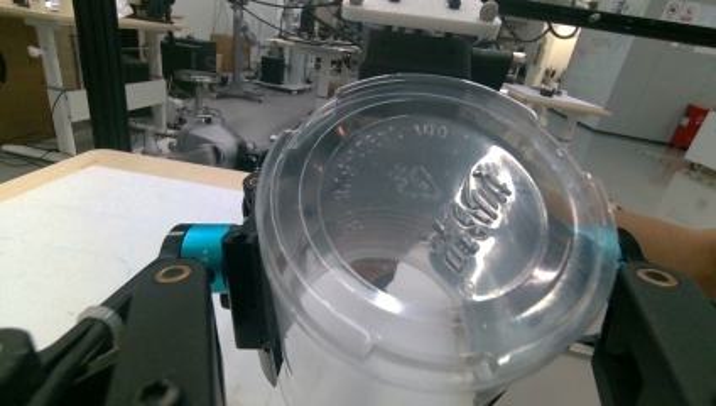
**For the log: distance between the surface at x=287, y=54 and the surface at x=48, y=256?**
The distance separating the surface at x=287, y=54 and the surface at x=48, y=256 is roughly 4571 millimeters.

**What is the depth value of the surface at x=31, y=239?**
The depth of the surface at x=31, y=239 is 359 millimeters.

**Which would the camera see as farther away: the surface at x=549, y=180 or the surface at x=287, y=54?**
Comparing how far the surface at x=549, y=180 and the surface at x=287, y=54 are from the camera, the farther is the surface at x=287, y=54.

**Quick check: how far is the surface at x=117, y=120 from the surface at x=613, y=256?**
Measured in 3D, the distance from the surface at x=117, y=120 to the surface at x=613, y=256 is 1449 millimeters.

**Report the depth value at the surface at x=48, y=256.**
The depth of the surface at x=48, y=256 is 342 millimeters.

